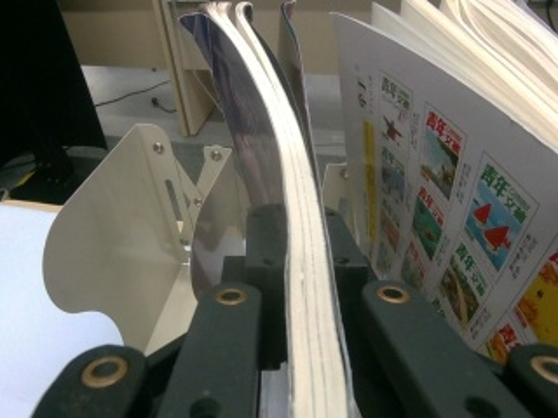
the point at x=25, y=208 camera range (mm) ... 472
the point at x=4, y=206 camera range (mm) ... 473
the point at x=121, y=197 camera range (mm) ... 272
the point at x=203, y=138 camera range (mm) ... 1723
